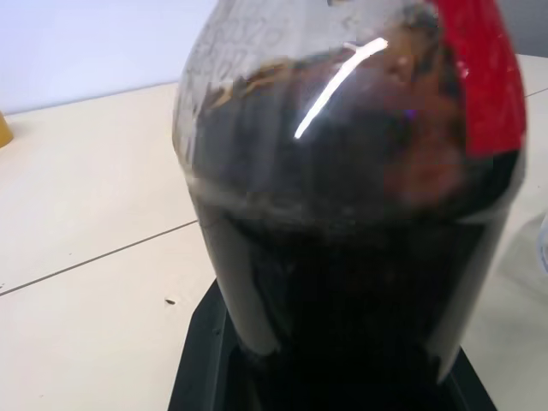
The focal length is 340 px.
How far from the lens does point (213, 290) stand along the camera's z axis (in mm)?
70

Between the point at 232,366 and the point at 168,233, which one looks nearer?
the point at 232,366

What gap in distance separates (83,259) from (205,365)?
0.188 meters

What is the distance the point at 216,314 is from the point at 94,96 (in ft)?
1.815

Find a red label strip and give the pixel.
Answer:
[479,77]

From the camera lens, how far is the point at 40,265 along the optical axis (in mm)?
209

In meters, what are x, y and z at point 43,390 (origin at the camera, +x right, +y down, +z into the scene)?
(-0.100, 0.079, 0.146)

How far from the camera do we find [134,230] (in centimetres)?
23.2

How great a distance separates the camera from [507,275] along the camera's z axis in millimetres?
194

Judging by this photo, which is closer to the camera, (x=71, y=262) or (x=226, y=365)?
(x=226, y=365)

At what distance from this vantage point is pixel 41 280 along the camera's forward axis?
201 mm

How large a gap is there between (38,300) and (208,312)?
0.173 meters

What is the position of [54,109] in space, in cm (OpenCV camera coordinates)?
(-31.0, -14.5, 47.0)

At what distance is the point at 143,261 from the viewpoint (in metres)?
0.211

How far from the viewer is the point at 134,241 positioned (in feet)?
0.735

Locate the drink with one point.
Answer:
[342,282]

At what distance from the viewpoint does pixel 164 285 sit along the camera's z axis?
0.197 metres

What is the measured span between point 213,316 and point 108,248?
0.183m
